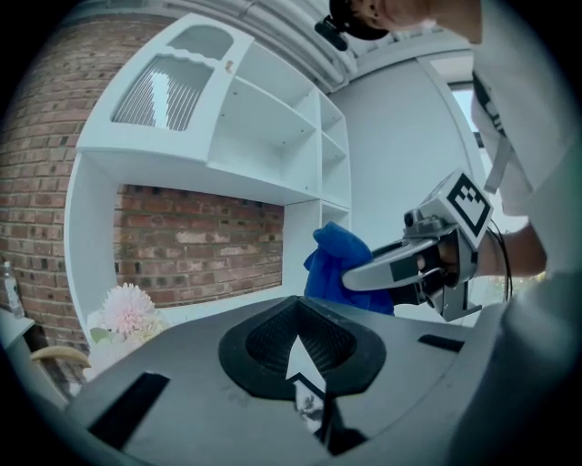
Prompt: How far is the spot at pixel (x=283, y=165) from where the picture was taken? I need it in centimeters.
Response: about 66 centimeters

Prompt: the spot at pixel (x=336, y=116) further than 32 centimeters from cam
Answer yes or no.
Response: yes

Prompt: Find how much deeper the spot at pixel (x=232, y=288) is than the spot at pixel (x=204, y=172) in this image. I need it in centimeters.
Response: about 31 centimeters

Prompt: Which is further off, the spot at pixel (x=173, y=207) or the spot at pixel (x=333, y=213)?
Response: the spot at pixel (x=333, y=213)

